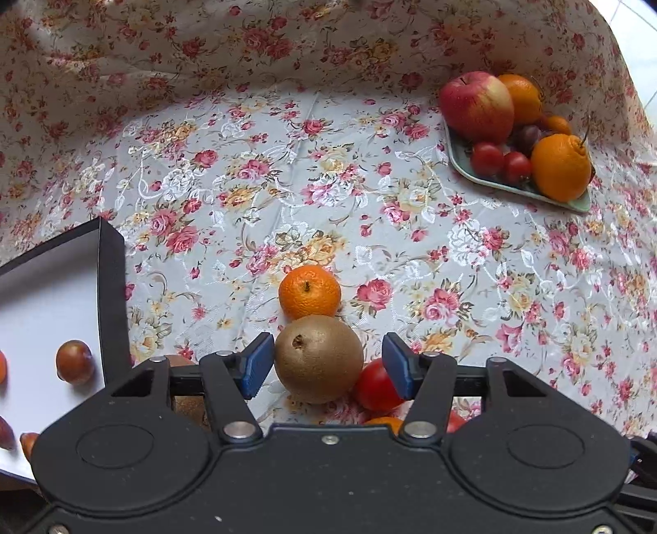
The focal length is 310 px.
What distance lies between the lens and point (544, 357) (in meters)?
0.201

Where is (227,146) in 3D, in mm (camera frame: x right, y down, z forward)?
(-103, -120, 276)

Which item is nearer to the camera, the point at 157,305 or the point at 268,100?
the point at 157,305

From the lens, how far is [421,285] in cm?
22.4

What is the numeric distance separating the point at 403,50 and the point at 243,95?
0.190 metres

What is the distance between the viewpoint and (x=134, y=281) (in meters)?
0.221

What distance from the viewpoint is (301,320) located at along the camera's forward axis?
0.165m

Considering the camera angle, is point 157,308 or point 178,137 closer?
point 157,308

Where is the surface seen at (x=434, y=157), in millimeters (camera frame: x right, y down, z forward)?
(100, -106, 273)

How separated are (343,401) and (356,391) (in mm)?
18

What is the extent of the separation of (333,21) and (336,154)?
6.13 inches

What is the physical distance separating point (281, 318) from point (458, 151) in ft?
0.744

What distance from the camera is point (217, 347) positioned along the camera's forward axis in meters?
0.203

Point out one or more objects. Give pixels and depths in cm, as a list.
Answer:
- tomato [376, 385]: 17.4 cm
- floral tablecloth [328, 197]: 25.3 cm
- brown kiwi [318, 358]: 15.1 cm
- mandarin [309, 291]: 19.1 cm

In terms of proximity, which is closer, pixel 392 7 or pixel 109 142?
pixel 392 7

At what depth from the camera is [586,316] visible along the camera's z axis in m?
0.212

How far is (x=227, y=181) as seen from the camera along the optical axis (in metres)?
0.259

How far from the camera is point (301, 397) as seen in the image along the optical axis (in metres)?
0.158
